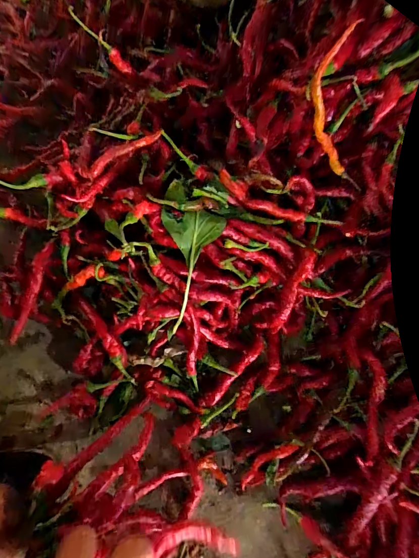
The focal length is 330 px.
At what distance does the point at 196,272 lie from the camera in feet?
1.09

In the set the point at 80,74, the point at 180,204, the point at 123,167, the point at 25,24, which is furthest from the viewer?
the point at 25,24

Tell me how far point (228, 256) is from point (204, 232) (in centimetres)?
3.8

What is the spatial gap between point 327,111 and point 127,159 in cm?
20.6

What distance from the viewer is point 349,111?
0.32 metres

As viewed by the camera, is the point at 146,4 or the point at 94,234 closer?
the point at 94,234

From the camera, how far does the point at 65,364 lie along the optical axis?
1.205ft

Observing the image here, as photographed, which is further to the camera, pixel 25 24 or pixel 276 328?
pixel 25 24

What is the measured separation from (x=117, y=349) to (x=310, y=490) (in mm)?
241

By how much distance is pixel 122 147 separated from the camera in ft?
1.09

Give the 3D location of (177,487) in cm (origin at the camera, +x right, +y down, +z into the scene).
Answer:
(-3.2, 21.3, 33.2)

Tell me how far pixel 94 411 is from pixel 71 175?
9.60 inches

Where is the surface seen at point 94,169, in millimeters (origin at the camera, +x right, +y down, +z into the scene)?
(-117, -111, 331)

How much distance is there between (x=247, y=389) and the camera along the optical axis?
0.36 m

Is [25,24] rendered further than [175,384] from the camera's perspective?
Yes

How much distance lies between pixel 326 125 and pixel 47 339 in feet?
1.25

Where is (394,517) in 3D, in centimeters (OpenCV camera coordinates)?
(17.0, 22.0, 29.9)

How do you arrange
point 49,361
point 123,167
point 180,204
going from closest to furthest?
point 180,204, point 123,167, point 49,361

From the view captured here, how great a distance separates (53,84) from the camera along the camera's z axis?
1.459 feet

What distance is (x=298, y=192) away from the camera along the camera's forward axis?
0.37 m

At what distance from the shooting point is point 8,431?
1.132ft

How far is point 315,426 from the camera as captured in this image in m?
0.34

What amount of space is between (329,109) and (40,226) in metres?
0.35
